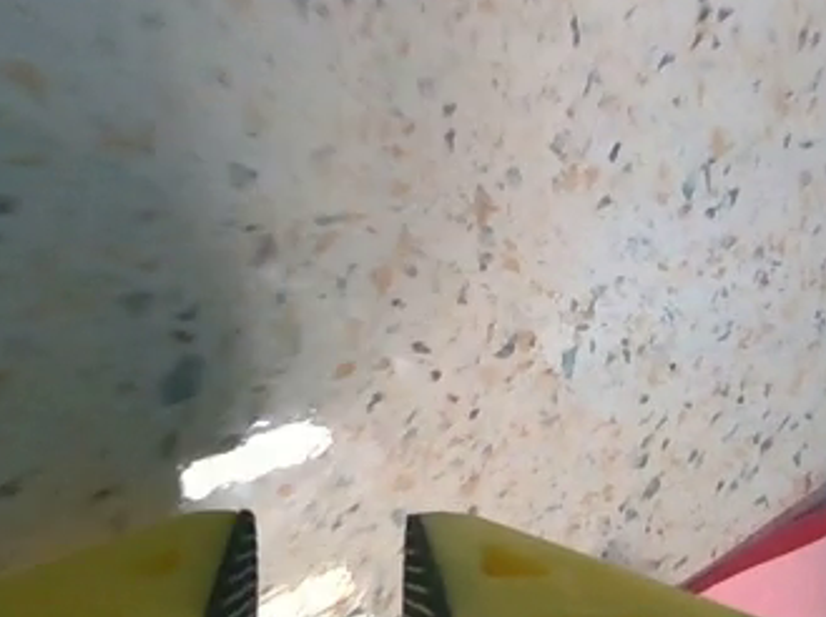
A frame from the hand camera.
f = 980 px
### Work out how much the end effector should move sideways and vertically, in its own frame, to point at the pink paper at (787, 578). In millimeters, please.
Right by 84 mm, down by 69 mm

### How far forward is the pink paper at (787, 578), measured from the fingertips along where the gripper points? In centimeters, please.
6.1 cm

